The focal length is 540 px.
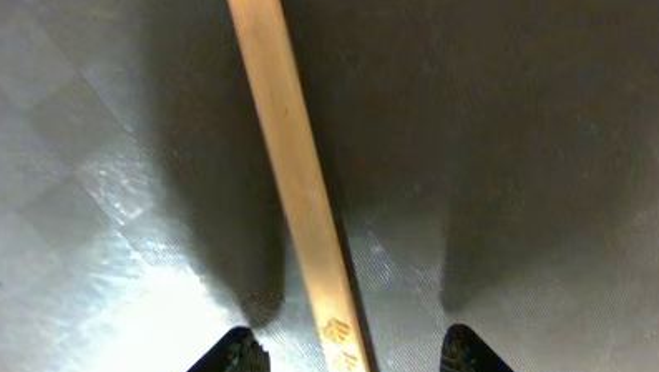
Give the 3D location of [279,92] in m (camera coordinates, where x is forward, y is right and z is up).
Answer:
(0.087, -0.008, 0.015)

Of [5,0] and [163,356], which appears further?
[163,356]

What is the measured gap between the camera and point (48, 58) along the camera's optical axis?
88 millimetres

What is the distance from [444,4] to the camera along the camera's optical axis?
0.086 m

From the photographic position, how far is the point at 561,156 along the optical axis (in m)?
0.095

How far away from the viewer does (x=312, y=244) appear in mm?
96

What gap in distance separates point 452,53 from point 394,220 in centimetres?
3.1

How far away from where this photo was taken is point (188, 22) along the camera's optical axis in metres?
0.086

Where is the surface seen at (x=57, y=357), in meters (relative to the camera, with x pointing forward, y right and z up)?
(0.106, -0.053, -0.033)

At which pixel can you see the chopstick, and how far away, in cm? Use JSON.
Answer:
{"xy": [281, 148], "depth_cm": 9.0}

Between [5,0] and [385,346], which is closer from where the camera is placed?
[5,0]

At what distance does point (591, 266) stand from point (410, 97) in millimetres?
49

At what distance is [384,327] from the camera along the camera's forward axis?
0.104 m

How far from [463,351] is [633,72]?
5.5cm

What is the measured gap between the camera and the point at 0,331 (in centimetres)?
10.4

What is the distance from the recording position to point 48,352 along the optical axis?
10.6 centimetres

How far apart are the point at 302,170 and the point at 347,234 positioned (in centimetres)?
1.5
